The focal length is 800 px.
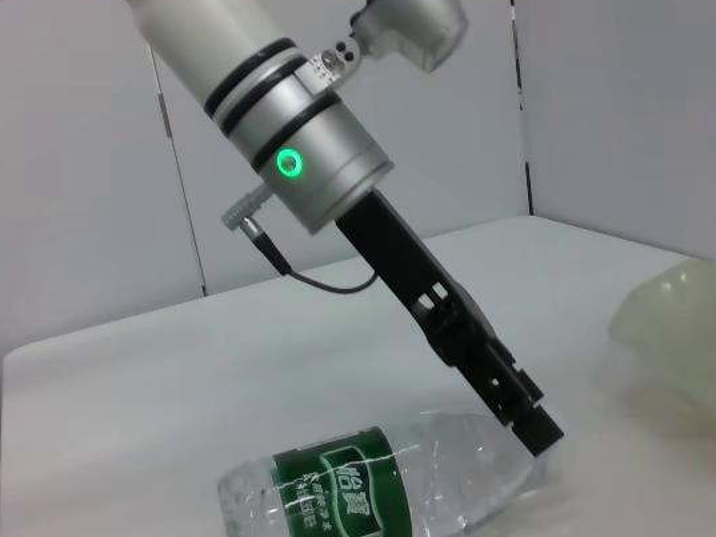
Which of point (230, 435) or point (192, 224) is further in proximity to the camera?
point (192, 224)

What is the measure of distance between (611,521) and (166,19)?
0.314 metres

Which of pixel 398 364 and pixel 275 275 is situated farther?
pixel 275 275

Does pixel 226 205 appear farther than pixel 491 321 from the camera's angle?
Yes

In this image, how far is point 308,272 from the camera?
34.79 inches

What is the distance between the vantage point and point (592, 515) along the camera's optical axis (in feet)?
1.293

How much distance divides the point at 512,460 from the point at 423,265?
0.371 feet

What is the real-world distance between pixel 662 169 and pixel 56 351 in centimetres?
58.9

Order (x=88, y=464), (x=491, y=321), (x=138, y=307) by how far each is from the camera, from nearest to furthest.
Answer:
1. (x=88, y=464)
2. (x=491, y=321)
3. (x=138, y=307)

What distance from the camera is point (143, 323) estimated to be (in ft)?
2.640

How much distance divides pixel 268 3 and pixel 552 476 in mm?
567

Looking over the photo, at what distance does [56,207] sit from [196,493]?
0.416 meters

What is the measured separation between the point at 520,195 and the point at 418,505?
0.644 m

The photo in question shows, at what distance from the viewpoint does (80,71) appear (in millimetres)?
767

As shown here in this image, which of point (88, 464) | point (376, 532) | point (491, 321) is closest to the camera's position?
point (376, 532)

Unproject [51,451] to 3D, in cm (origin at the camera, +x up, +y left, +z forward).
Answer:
(-12.5, 20.9, 56.1)

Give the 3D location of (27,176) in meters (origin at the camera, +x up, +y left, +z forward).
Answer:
(0.087, 0.311, 0.774)

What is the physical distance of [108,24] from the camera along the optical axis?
765 mm

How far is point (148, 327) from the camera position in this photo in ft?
2.586

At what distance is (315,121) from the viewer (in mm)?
366

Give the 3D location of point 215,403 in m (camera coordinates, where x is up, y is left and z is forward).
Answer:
(-0.099, 0.104, 0.596)

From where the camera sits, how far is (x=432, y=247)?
2.967 feet

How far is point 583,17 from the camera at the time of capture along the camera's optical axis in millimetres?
801
